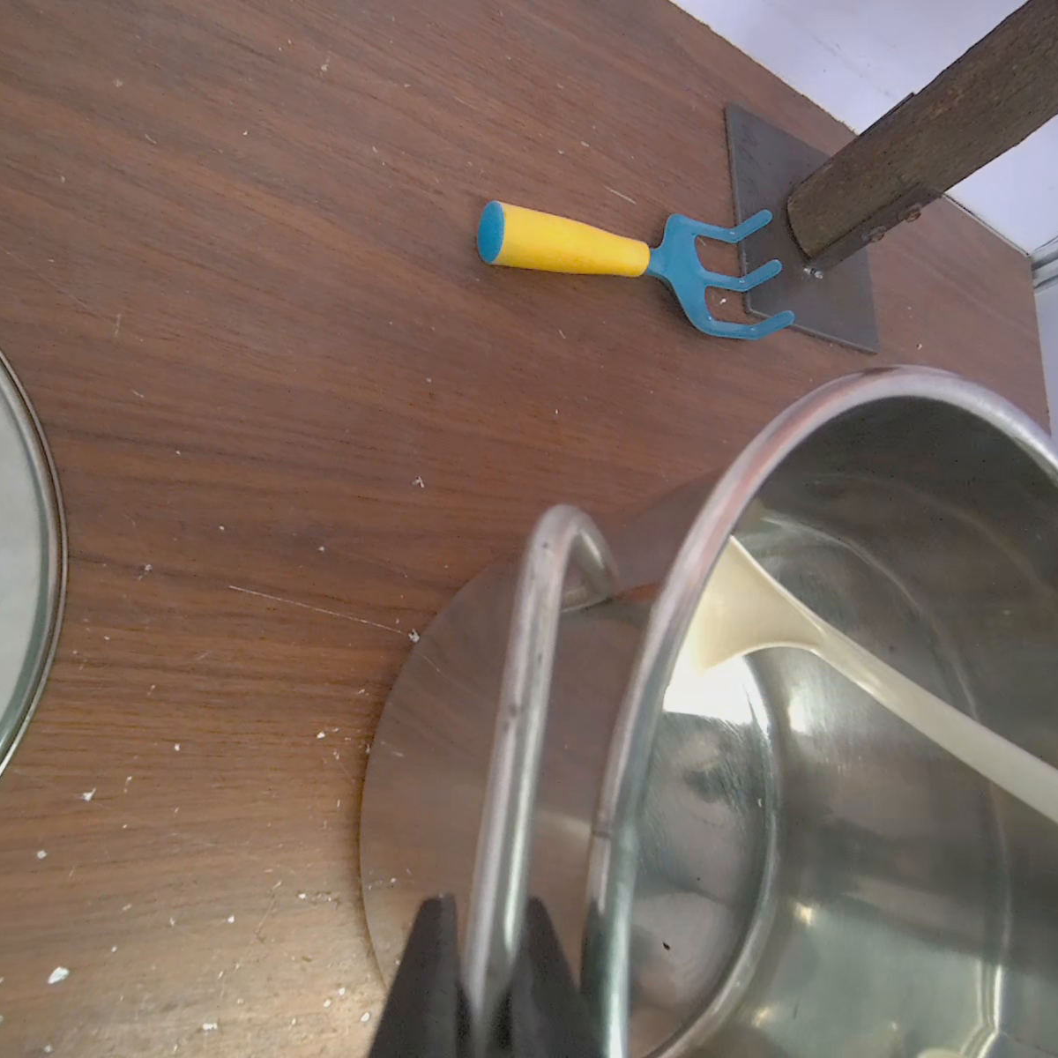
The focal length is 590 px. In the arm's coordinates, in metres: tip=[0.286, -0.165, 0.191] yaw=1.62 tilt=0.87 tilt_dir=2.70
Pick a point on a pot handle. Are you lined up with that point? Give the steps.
Pot handle: pixel (523, 643)
Spot straight below the gripper: (272, 802)
Offset right in the image ≈ 0.000 m
Offset up in the image ≈ 0.035 m
Image right, in the arm's axes = (cos(yaw), sin(yaw)) = (cos(1.62), sin(1.62)) = (-0.049, 0.999)
Image up, in the arm's axes = (-sin(yaw), cos(yaw)) = (-0.999, -0.049)
Move = offset right * image right + offset up * image up = 0.000 * (-0.049, 0.999) + 0.035 * (-0.999, -0.049) = (-0.035, -0.002) m
Target = tip + move = (0.286, -0.165) + (-0.035, -0.002) = (0.251, -0.167) m
Distance to move = sqrt((-0.035)^2 + (-0.002)^2) = 0.035 m
Lined up (within 0.02 m)? 0.035 >= 0.02, so no
